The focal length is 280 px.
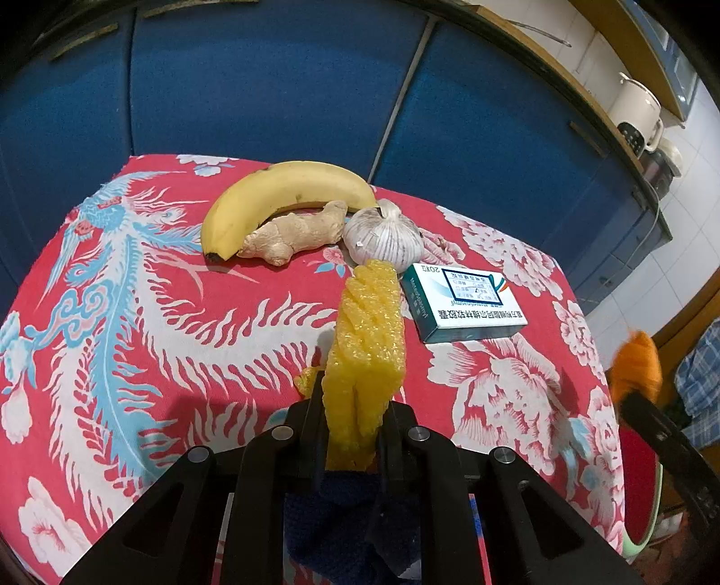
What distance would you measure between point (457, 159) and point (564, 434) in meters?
0.40

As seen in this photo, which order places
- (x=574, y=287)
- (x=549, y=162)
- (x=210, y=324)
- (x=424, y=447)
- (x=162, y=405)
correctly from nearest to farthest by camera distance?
(x=424, y=447) → (x=162, y=405) → (x=210, y=324) → (x=549, y=162) → (x=574, y=287)

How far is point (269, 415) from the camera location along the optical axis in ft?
0.39

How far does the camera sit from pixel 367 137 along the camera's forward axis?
33.9cm

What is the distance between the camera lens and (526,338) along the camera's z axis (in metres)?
0.20

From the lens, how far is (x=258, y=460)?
6.6cm

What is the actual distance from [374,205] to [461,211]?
32.6 cm

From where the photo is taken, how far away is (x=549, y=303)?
0.801 ft

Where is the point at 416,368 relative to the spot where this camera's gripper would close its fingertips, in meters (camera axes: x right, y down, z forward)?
(0.036, 0.000, 0.025)

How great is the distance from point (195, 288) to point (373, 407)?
12.6 cm

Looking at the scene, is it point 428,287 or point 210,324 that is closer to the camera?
point 210,324

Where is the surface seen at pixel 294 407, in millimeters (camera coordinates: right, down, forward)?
(-21, 36, 94)

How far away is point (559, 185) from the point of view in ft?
1.36

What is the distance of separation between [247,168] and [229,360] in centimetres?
20.2

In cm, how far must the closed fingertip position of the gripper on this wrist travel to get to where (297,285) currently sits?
7.0

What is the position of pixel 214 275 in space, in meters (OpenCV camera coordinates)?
(-0.086, -0.020, 0.155)

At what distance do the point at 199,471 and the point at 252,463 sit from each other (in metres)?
0.02

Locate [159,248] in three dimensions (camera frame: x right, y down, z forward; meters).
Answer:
(-0.134, -0.041, 0.155)

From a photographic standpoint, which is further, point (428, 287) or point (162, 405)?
point (428, 287)

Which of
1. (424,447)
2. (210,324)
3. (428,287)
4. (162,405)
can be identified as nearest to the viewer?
(424,447)

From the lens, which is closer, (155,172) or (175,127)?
(155,172)

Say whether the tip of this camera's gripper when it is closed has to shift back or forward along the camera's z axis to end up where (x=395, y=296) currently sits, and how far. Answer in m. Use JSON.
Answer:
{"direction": "back", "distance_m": 0.039}

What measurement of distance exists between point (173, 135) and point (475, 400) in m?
0.46

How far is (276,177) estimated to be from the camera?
0.584 feet

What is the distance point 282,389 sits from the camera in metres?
0.13

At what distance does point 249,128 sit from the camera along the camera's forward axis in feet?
0.98

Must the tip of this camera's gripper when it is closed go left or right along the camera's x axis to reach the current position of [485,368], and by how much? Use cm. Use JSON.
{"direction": "right", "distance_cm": 8.8}
